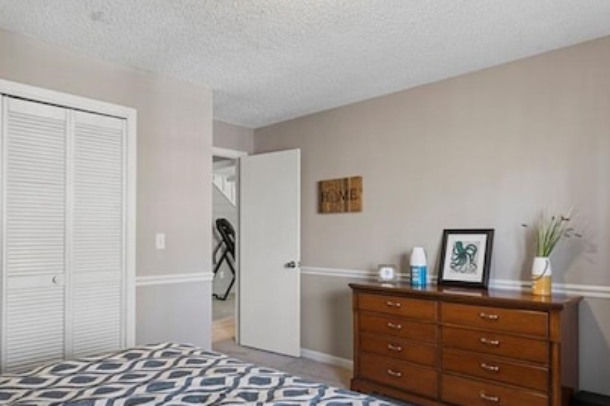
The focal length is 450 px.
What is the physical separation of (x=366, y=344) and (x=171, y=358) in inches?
67.9

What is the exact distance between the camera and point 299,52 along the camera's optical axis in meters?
2.97

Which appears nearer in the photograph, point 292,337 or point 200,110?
point 200,110

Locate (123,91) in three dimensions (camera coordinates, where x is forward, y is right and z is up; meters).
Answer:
(3.09, -1.27, 0.77)

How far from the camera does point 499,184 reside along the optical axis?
325 cm

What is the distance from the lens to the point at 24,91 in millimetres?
2573

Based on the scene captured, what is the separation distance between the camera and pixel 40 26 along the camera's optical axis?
250cm

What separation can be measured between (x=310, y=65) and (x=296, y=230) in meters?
1.65

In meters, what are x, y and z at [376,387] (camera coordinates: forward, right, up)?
(3.18, 0.50, -1.32)

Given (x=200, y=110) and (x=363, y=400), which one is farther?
(x=200, y=110)

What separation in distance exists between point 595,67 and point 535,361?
5.83 ft

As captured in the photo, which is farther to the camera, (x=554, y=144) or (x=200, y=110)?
(x=200, y=110)

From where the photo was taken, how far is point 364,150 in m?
3.98

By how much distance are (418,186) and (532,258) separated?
37.7 inches

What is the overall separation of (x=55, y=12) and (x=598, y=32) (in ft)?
9.99

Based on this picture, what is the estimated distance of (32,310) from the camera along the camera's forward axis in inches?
99.2

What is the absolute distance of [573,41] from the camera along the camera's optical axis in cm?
295

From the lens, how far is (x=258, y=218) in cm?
458

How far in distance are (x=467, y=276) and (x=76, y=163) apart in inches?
108

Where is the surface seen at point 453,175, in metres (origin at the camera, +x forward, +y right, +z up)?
(3.45, 1.08, 0.19)

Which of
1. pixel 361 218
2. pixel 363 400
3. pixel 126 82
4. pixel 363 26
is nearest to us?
pixel 363 400

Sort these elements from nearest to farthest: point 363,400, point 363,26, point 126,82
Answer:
point 363,400
point 363,26
point 126,82

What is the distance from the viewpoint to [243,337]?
4640 millimetres
